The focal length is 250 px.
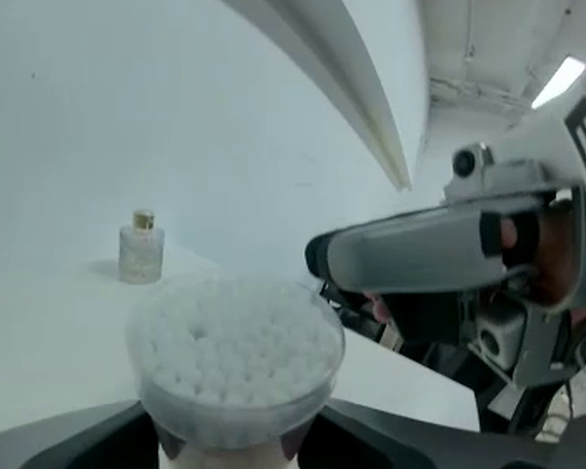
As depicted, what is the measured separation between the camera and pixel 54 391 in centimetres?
11.4

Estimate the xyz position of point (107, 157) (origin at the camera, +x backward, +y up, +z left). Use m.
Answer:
(-0.344, 0.143, 0.299)

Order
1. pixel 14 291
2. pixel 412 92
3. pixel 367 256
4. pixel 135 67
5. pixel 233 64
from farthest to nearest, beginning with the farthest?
1. pixel 412 92
2. pixel 233 64
3. pixel 135 67
4. pixel 14 291
5. pixel 367 256

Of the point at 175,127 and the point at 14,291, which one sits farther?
the point at 175,127

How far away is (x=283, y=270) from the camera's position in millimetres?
1075

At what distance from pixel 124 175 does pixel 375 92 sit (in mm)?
1235

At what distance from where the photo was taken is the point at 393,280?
8.9 cm

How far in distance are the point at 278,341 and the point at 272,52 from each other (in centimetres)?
81.5

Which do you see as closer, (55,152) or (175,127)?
(55,152)

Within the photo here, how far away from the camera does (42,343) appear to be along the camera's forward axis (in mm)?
147

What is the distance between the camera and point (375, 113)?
58.92 inches

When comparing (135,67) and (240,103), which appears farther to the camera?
(240,103)

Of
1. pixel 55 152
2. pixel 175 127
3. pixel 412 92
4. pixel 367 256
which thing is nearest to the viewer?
pixel 367 256

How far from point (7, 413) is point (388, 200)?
11.044 feet

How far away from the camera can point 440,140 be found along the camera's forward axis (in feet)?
12.927

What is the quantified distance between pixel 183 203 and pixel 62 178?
0.859 ft

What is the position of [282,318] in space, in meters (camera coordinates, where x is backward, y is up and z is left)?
(-0.068, -0.023, 0.002)

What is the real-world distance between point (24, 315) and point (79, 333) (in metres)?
0.078

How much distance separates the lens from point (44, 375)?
121 mm

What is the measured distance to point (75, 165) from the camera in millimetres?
299

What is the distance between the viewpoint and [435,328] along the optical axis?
16.1 cm

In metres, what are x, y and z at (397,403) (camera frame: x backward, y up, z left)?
(-0.238, -0.175, -0.122)

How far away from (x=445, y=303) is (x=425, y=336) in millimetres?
26
